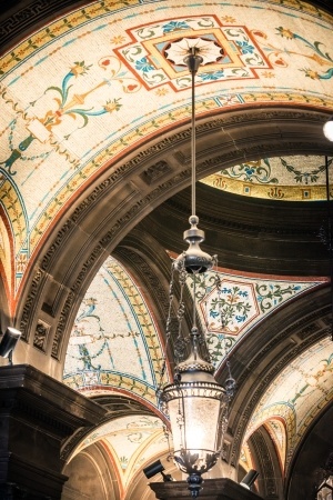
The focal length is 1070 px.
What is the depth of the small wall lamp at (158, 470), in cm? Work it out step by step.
Opposite edges: (156, 460), (172, 481)
Real size ≈ 26.7 cm
Size in the image = √((172 − 156)² + (481 − 460)²) = 26 px
Depth = focal length × real size / size in the image = 1070 × 26.7 / 26 = 1098.8 cm
